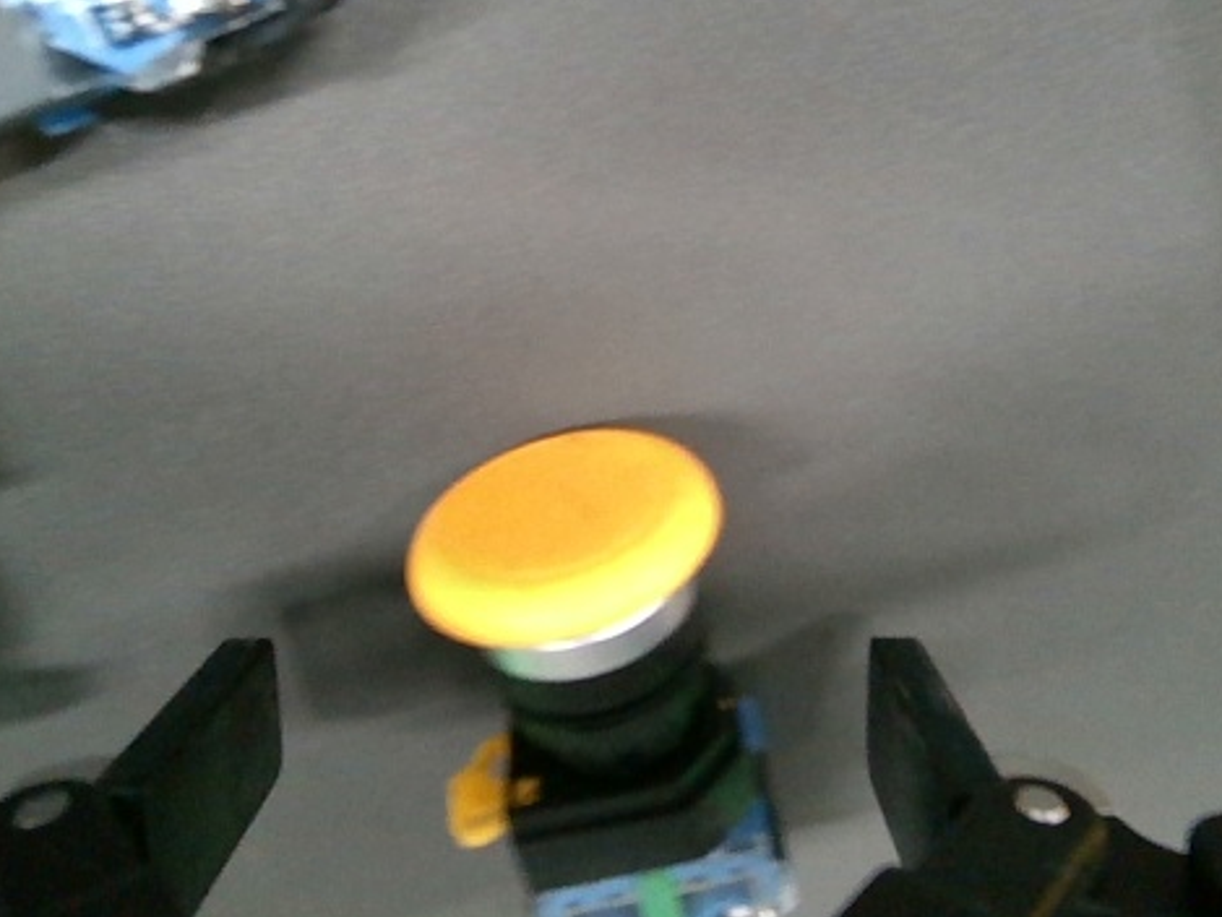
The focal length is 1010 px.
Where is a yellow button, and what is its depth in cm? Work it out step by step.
Pixel: (564, 537)
Opposite edges: (409, 590), (716, 488)
Apparent size = sqrt((716 - 409)**2 + (590 - 488)**2) = 324 px
Real size ~ 4.0 cm
Distance = focal length * real size / apparent size = 1010 * 4.0 / 324 = 12.5 cm
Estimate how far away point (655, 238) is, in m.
0.137
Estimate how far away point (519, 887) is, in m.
0.173
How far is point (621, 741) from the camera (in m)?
0.129
